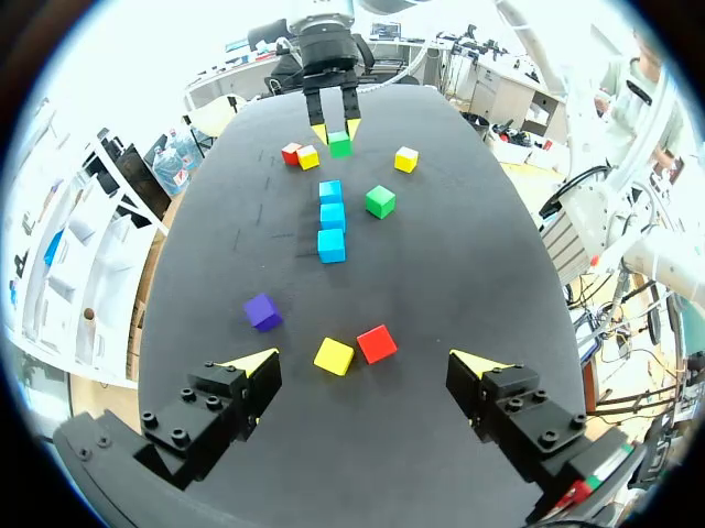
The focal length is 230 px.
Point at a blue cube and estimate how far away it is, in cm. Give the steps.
Position in the image: (332, 241)
Edges: (329, 229), (332, 262)
Span in pixels = sqrt((332 - 329)^2 + (262 - 229)^2) = 33 px
Physical span ≈ 4.1 cm
Depth = focal length * physical span / span in pixels = 230 * 4.1 / 33 = 28.6 cm
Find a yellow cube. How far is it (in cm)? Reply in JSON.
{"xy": [334, 356], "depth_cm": 21.2}
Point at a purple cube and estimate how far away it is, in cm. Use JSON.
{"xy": [260, 308], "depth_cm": 23.6}
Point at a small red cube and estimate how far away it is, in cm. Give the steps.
Position in the image: (378, 345)
Edges: (362, 351), (392, 336)
Span in pixels = sqrt((392 - 362)^2 + (351 - 336)^2) = 34 px
Physical span ≈ 3.2 cm
Depth = focal length * physical span / span in pixels = 230 * 3.2 / 34 = 21.6 cm
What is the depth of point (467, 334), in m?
0.24
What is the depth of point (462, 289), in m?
0.27
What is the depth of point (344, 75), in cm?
23.5
